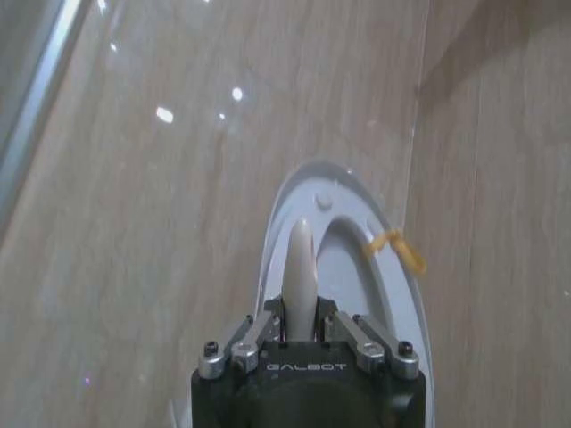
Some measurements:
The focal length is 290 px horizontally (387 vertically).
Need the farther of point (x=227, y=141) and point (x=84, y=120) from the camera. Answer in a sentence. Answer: Point (x=227, y=141) is deeper.
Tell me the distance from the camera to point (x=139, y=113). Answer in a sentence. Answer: The camera is 70.6 cm from point (x=139, y=113).
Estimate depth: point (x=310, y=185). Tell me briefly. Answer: Depth: 57.2 cm.
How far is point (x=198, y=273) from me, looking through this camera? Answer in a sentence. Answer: It's 72.4 cm away.
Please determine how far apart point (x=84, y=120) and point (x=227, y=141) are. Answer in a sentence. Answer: I'd say 32.8 cm.
